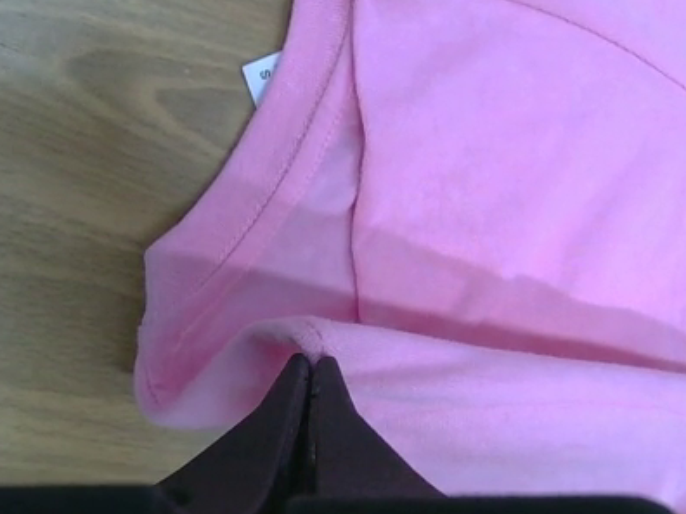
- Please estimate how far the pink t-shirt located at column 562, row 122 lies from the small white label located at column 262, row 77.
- Straight line: 10.6 cm.
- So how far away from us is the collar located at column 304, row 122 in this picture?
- That's 20.3 cm.
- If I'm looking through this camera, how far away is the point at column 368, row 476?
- The point at column 368, row 476 sits about 8.0 cm away.
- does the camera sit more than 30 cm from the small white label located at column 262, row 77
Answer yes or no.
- no
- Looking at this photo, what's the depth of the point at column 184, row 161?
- Approximately 19.3 cm.
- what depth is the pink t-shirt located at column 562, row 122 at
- Around 23.5 cm.
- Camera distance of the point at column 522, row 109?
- It's roughly 22.9 cm from the lens.
